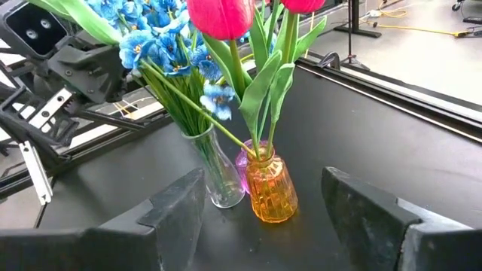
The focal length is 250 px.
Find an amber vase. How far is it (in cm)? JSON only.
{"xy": [269, 184], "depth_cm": 31.1}
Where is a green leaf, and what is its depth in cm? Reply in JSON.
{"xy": [257, 89], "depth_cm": 22.0}
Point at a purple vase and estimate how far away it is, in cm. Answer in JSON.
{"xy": [239, 164], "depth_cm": 36.7}
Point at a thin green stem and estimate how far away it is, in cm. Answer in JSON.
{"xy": [147, 66], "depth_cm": 22.2}
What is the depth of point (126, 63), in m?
0.204
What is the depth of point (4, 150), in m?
2.734
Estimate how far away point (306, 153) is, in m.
0.447
